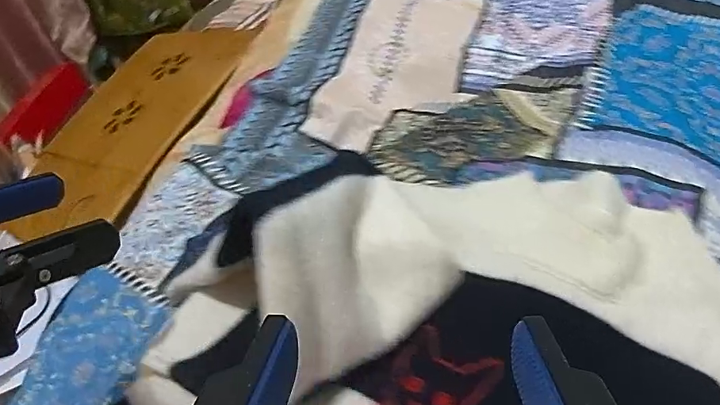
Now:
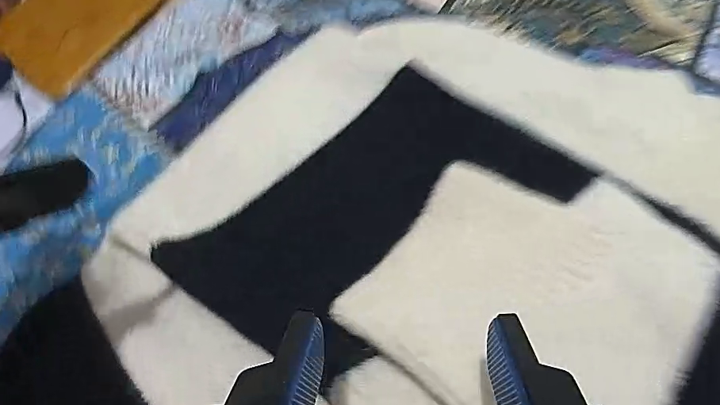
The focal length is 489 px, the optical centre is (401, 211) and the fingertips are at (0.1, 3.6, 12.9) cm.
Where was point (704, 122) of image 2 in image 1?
[543, 206]
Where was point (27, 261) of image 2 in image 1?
[80, 396]
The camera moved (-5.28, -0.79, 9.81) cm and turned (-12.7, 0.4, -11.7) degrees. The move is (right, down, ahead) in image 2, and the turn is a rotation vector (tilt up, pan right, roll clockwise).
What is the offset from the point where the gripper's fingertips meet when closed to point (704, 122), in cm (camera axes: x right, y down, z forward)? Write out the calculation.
In image 1: (543, 206)
Lens distortion: too large to triangulate
Depth by eye ≈ 19.8 cm
Right of the camera ≈ 14.4 cm
Down from the camera ≈ -4.3 cm
From the fingertips = (right, down, depth) - fingertips = (14.4, -4.3, 19.8) - (0.1, 3.6, 12.9) = (14.3, -7.9, 6.9) cm
Between the fingers? no
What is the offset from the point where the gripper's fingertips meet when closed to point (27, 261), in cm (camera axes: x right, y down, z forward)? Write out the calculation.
In image 1: (80, 396)
Lens distortion: too large to triangulate
Depth by eye ≈ 24.7 cm
Right of the camera ≈ -24.2 cm
Down from the camera ≈ 3.3 cm
From the fingertips = (right, down, depth) - fingertips = (-24.2, 3.3, 24.7) - (0.1, 3.6, 12.9) = (-24.3, -0.3, 11.8) cm
Between the fingers? no
